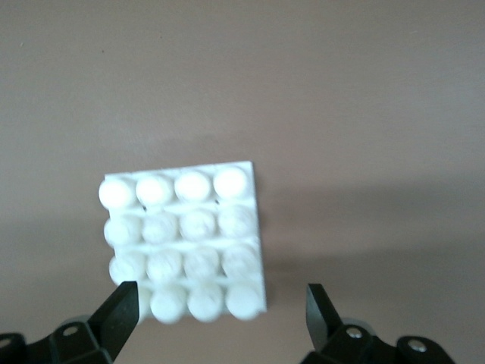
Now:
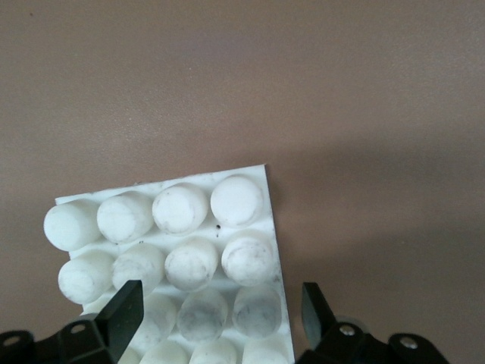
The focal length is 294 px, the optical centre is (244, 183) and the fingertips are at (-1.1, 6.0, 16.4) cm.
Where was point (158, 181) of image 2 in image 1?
[178, 167]
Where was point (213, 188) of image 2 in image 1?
[215, 174]
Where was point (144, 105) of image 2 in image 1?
[172, 115]
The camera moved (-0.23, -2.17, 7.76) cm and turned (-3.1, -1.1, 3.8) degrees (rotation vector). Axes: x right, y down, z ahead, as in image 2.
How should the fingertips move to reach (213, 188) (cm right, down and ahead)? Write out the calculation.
In image 1: (215, 174)
Lens distortion: small
Without the rotation = (215, 174) rotated by (3.1, 1.1, -3.8) degrees = (220, 160)
Disparity in y = 160 - 188 = -28 px
Pixels from centre = 160 - 183 = -23 px
Depth = (focal length * move down - pixels from centre * move ahead) / disparity = (294 * (-2.17) - (-23) * 7.76) / (-28) = (-637.98 - (-178.48)) / (-28) = -459.5 / (-28) = 16.4 cm
Right of the camera = (x - centre x) * depth / focal length = (213 - 244) * 16.4 / 294 = -1.7 cm
Down from the camera = (y - centre y) * depth / focal length = (188 - 183) * 16.4 / 294 = 0.3 cm
From the fingertips = (right, down, depth) - fingertips = (-1.7, 0.3, 16.4) - (-1.1, 6.0, 16.4) = (-0.6, -5.7, 0.0) cm
Between the fingers? no
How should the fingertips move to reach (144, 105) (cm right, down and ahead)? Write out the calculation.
In image 1: (172, 115)
Lens distortion: small
Without the rotation = (172, 115) rotated by (3.1, 1.1, -3.8) degrees = (172, 103)
Disparity in x = 172 - 144 = 28 px
Pixels from centre = 172 - 244 = -72 px
Depth = (focal length * move right - pixels from centre * move ahead) / disparity = (294 * (-0.23) - (-72) * 7.76) / 28 = (-67.62 - (-558.72)) / 28 = 491.1 / 28 = 17.5 cm
Right of the camera = (x - centre x) * depth / focal length = (144 - 244) * 17.5 / 294 = -6.0 cm
Down from the camera = (y - centre y) * depth / focal length = (105 - 183) * 17.5 / 294 = -4.6 cm
From the fingertips = (right, down, depth) - fingertips = (-6.0, -4.6, 17.5) - (-1.1, 6.0, 16.4) = (-4.9, -10.6, 1.1) cm
Between the fingers? no
